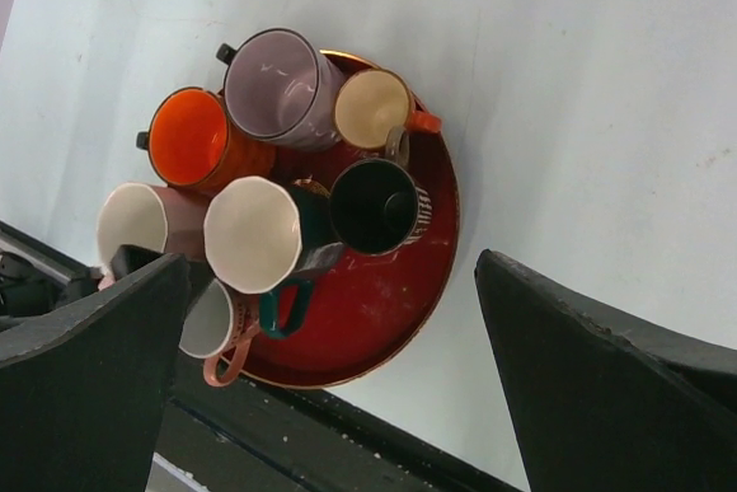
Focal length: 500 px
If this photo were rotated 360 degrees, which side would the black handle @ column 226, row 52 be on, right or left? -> Left.
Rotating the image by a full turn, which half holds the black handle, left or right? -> Left.
